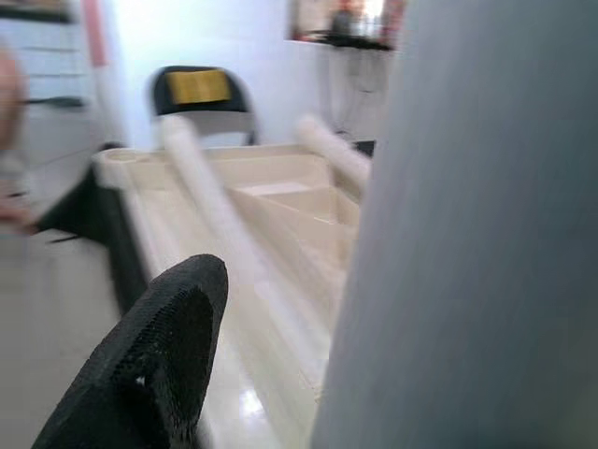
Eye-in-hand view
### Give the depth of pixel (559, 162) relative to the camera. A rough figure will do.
0.04 m

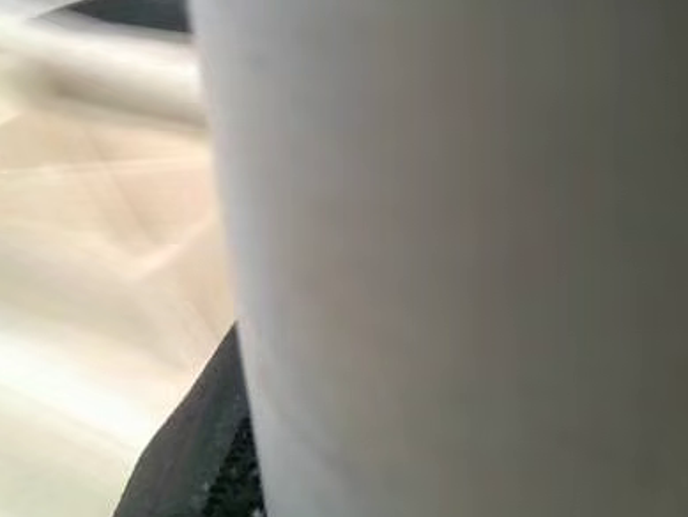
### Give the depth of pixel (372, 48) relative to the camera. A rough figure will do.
0.05 m

